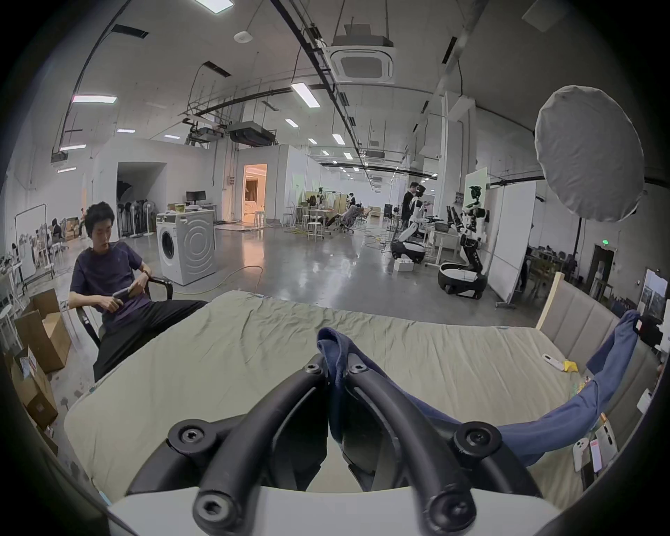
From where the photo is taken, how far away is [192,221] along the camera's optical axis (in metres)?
1.870

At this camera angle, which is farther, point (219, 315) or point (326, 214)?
point (326, 214)

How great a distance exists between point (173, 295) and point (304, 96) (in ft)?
14.711

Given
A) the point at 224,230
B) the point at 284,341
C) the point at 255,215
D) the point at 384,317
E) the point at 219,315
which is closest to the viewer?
the point at 284,341

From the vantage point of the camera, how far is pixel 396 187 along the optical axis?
21.688ft

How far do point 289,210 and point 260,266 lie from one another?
14.425 feet

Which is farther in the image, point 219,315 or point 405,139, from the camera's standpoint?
point 405,139

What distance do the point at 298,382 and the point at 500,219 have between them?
3.850 meters

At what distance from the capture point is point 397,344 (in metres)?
0.765

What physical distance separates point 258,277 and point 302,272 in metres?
0.655

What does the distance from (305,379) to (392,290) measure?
102.07 inches

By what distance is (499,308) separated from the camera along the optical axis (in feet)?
6.907

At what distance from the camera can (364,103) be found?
510.9cm

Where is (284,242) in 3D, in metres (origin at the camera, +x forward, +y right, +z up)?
(4.546, -1.189, 0.619)

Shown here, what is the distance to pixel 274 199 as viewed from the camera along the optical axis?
21.741 ft

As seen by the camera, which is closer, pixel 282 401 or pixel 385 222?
pixel 282 401

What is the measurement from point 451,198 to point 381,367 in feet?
18.635

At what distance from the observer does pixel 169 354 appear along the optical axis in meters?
0.522

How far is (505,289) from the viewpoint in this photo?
2205 millimetres

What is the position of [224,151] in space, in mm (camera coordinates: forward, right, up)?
(5593, -3954, 4186)

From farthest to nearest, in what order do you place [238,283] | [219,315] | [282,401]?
[238,283] > [219,315] > [282,401]

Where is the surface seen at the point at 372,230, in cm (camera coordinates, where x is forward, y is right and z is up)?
(659.0, 125.1, 129.6)

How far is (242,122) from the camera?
476.8cm
